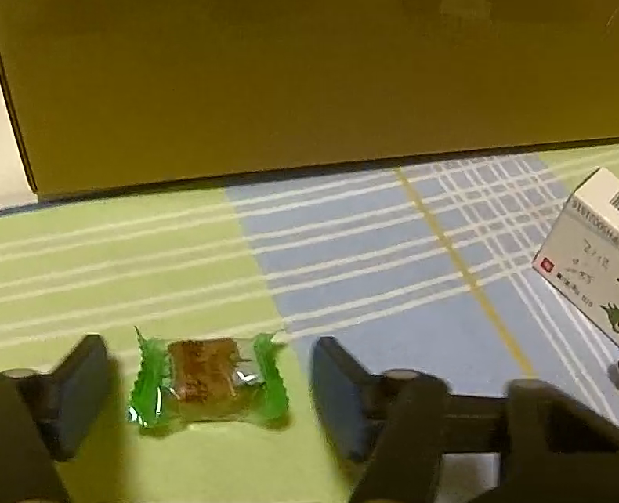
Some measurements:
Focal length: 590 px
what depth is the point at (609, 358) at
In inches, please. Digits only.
7.5
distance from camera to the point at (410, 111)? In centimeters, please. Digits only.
21.2
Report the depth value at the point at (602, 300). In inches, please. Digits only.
7.6
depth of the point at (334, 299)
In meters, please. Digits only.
0.192
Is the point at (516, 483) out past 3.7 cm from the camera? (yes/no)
yes
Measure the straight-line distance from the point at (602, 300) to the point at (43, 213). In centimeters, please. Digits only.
20.4
